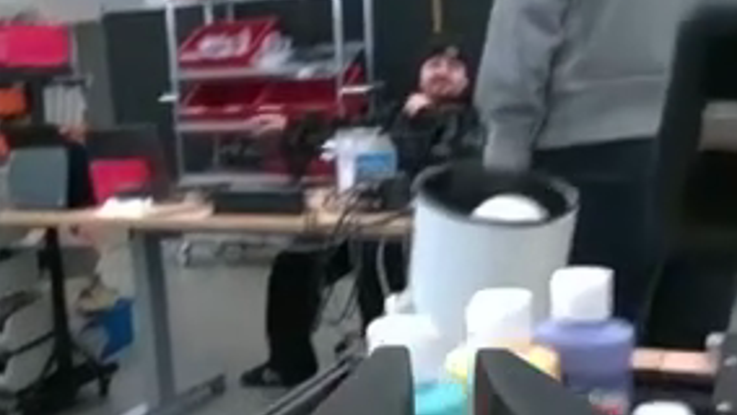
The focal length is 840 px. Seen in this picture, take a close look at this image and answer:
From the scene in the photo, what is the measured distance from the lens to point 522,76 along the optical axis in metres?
1.055

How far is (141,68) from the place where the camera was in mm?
5298

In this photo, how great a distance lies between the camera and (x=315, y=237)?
7.542 feet

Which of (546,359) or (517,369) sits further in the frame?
(546,359)

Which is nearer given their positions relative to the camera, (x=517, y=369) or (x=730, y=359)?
(x=517, y=369)

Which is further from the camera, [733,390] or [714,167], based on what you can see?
[733,390]

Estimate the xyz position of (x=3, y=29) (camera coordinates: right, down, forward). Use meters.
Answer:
(-1.191, -0.579, 2.766)

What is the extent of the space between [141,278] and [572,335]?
2655 mm

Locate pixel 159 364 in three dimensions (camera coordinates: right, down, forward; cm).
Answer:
(-74.3, 56.1, 297.4)

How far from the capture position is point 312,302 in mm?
2983

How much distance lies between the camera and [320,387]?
703 mm

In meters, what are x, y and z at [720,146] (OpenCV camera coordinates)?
(0.084, -0.015, 0.202)

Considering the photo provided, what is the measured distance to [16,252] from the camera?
289.4 centimetres

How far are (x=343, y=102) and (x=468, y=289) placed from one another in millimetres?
4417

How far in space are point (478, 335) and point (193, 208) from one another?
215.1 cm

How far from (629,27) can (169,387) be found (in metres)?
2.398

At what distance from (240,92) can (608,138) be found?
13.579 feet

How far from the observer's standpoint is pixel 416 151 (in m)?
2.453

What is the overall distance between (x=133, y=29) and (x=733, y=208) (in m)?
5.445

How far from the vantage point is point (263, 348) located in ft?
11.558

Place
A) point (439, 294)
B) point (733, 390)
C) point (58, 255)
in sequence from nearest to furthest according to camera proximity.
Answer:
point (439, 294), point (733, 390), point (58, 255)

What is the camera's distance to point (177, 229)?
2.370 m

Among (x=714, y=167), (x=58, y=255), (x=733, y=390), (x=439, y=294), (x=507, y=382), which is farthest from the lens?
(x=58, y=255)
